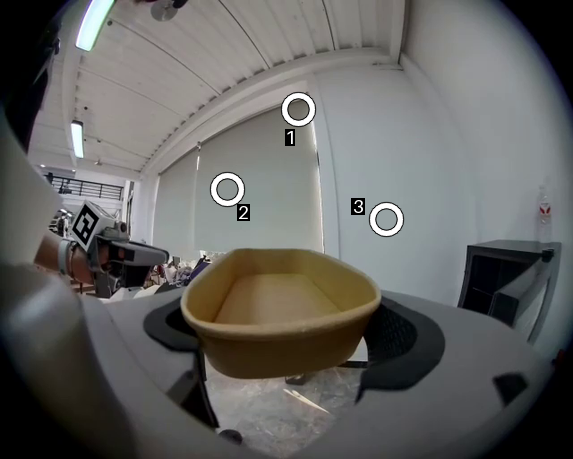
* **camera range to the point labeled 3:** 73.1cm
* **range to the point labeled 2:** 143.6cm
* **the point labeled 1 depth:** 116.8cm
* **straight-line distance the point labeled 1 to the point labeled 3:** 135.1cm
